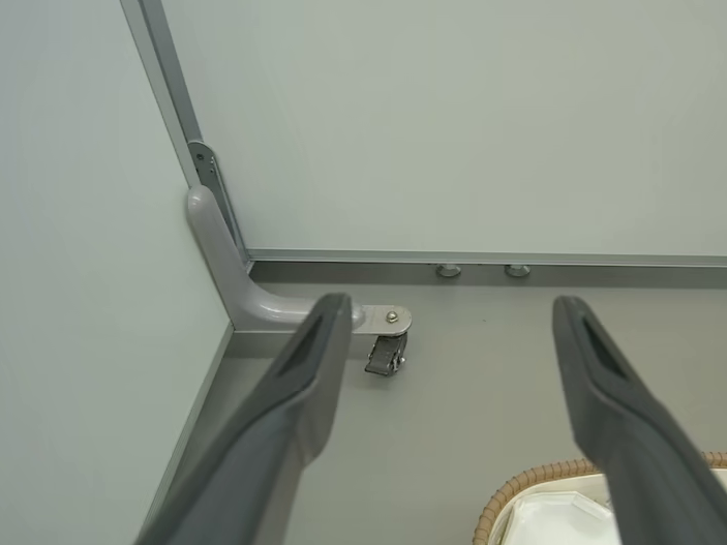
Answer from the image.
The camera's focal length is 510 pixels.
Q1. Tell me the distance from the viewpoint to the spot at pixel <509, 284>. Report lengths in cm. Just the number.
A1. 72.7

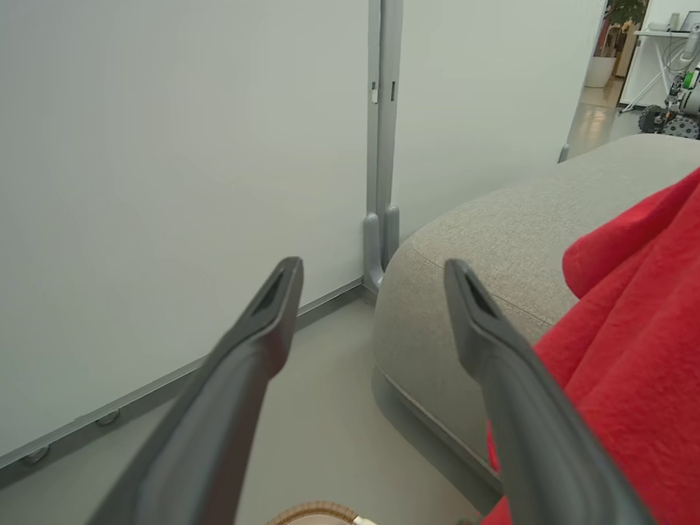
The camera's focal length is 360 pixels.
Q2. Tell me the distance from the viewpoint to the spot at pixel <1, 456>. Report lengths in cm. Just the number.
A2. 48.2

